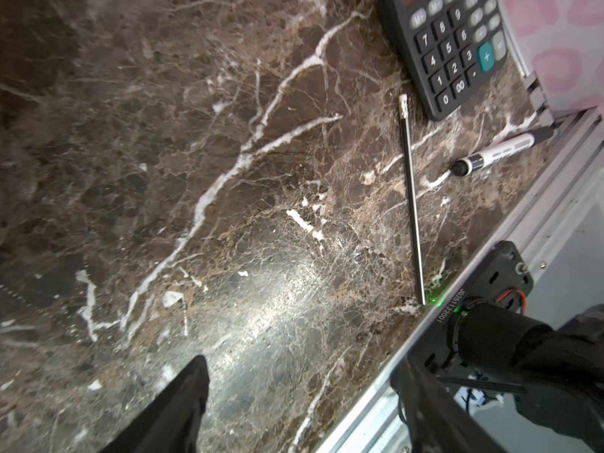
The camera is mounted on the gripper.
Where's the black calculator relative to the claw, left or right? right
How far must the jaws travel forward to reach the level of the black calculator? 20.8cm
